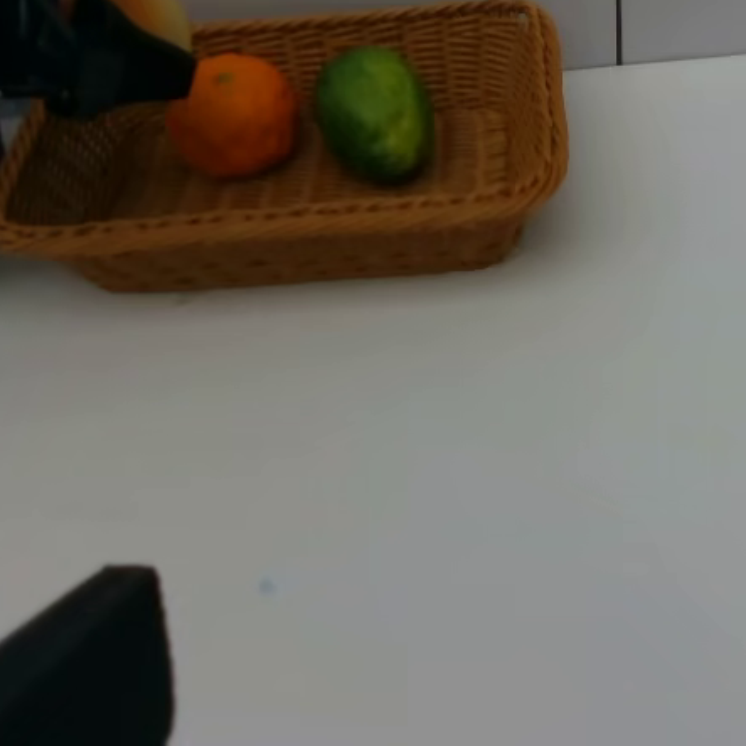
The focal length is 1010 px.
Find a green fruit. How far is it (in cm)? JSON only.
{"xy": [374, 110], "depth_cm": 55.6}
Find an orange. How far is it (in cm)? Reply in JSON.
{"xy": [233, 130], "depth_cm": 57.1}
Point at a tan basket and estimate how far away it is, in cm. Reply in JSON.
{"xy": [95, 197], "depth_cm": 58.6}
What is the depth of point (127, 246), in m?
0.475
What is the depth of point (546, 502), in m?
0.430
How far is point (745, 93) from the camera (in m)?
0.630
